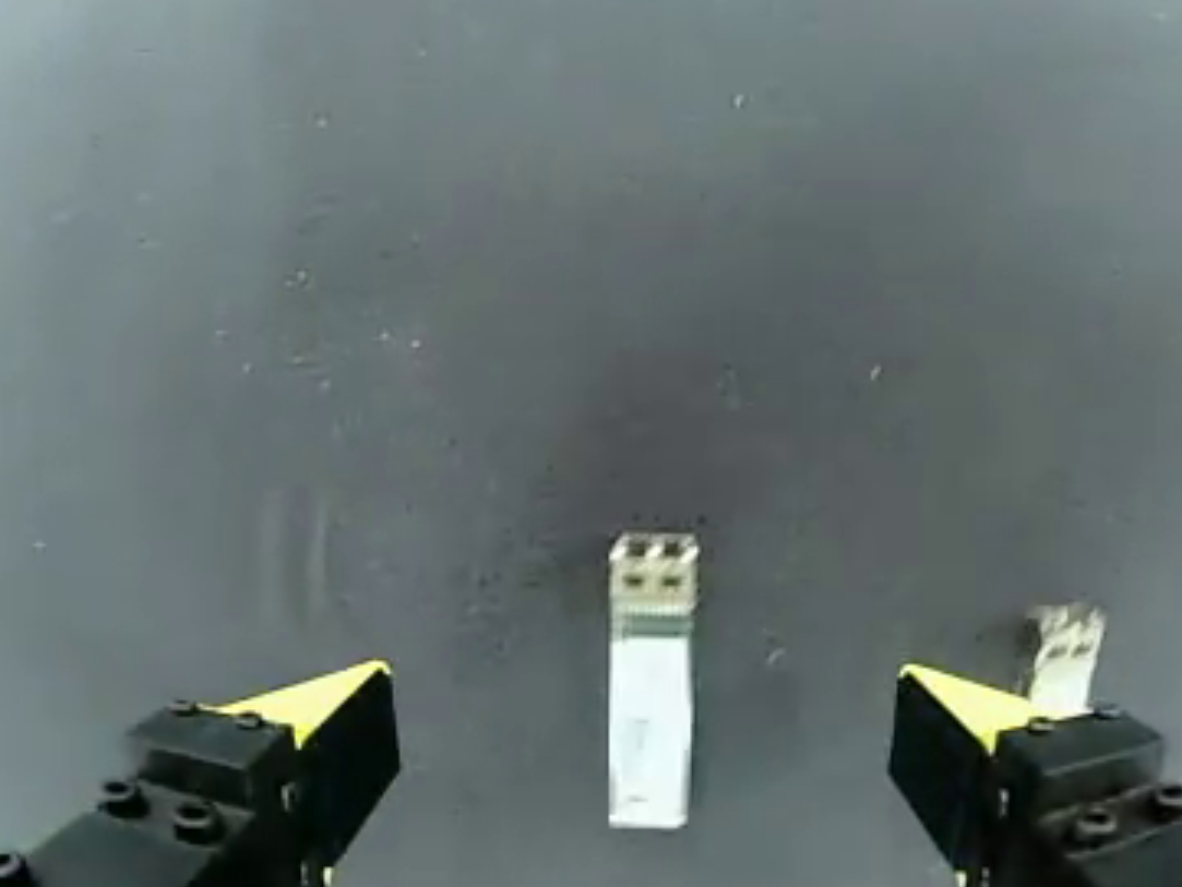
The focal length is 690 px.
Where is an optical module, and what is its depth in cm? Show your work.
Pixel: (653, 682)
Edge pixels: (610, 680), (692, 681)
Apparent size = sqrt((692 - 610)^2 + (681 - 680)^2) = 82 px
Actual size: about 1.5 cm
Distance = focal length * actual size / apparent size = 690 * 1.5 / 82 = 12.6 cm
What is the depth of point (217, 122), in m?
0.140
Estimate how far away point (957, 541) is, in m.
0.123
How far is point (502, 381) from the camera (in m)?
0.131
